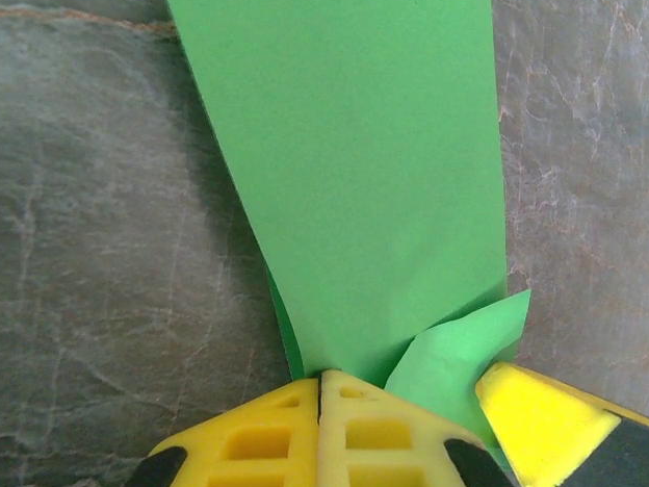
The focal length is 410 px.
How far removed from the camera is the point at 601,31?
0.188 metres

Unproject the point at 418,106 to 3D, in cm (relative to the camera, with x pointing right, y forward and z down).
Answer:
(2.5, 11.1, -3.7)

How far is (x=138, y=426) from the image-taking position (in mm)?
78

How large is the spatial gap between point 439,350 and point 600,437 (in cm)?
4.9

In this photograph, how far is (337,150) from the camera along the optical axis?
0.096 m

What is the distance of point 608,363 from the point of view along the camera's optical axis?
24.5 cm

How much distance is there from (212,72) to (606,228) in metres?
0.225

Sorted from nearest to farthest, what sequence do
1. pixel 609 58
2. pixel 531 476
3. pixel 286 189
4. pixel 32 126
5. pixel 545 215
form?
pixel 32 126 < pixel 286 189 < pixel 531 476 < pixel 545 215 < pixel 609 58

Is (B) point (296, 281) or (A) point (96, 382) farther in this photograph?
(B) point (296, 281)

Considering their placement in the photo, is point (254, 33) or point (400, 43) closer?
point (254, 33)

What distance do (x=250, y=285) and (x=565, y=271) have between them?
164 mm

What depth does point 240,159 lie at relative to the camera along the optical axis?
3.25 inches

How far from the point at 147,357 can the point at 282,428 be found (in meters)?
0.029

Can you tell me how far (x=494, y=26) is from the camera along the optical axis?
135 mm

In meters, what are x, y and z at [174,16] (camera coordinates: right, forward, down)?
(-0.027, 0.072, -0.040)

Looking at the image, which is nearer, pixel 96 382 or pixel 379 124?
pixel 96 382

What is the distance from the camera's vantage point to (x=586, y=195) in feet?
0.646

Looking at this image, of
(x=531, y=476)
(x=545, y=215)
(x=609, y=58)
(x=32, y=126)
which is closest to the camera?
(x=32, y=126)

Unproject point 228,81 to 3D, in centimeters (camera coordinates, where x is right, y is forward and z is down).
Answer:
(-1.9, 7.8, -3.1)

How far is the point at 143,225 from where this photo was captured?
7.4 cm

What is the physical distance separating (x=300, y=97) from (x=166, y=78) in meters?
0.027

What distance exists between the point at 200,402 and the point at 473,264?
0.097m

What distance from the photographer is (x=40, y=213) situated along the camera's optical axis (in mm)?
64
